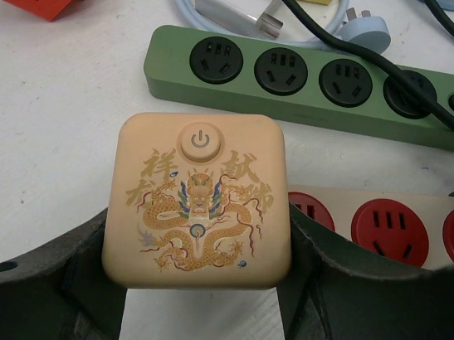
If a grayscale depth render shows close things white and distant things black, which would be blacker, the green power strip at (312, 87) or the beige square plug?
the green power strip
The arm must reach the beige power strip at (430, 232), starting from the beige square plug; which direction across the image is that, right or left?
right
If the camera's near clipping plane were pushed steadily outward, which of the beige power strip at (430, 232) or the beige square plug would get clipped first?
the beige square plug
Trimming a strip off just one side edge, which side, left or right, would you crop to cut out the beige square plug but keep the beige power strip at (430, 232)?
left
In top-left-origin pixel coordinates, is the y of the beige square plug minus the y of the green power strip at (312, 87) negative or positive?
positive
